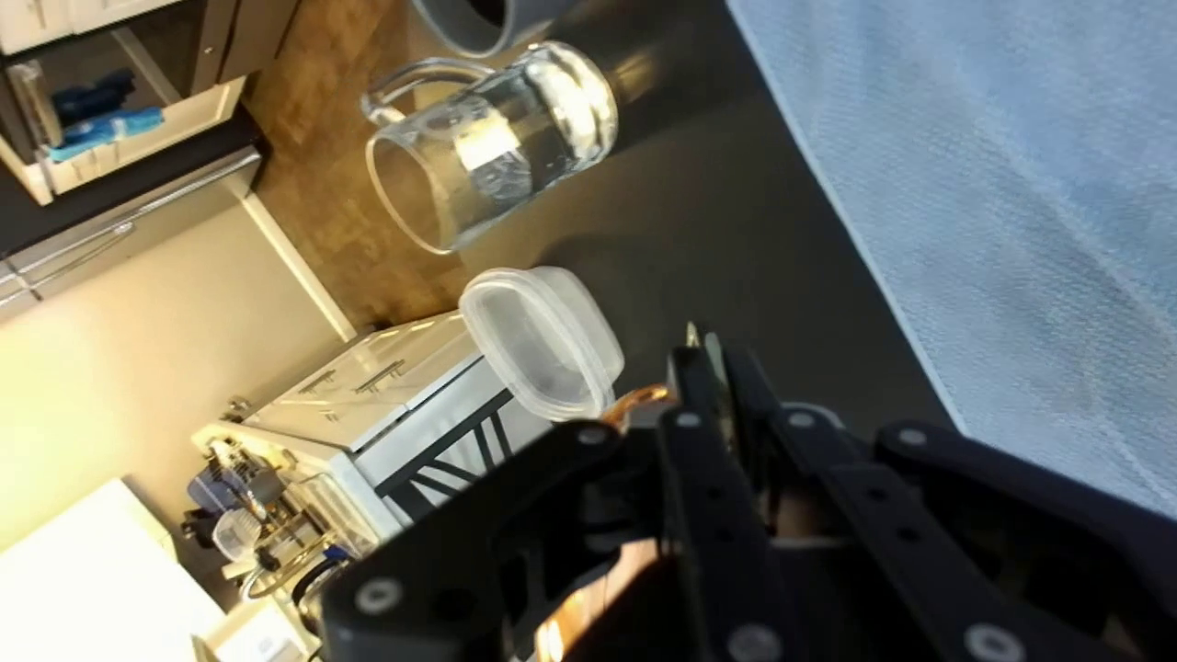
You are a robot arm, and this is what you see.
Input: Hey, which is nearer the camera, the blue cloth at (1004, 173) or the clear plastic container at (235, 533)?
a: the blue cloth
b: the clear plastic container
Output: a
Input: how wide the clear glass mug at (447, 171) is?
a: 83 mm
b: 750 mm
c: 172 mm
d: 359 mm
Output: c
